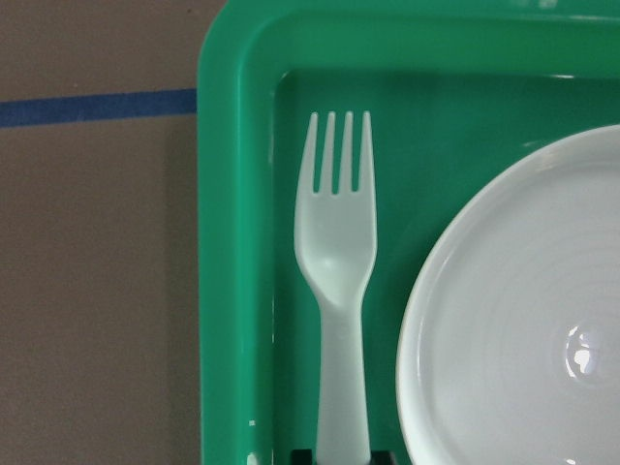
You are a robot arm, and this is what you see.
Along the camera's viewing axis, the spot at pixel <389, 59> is 6.7 inches out.
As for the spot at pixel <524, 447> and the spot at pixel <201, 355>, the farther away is the spot at pixel <524, 447>.
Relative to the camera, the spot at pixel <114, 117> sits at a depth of 6.9 inches.
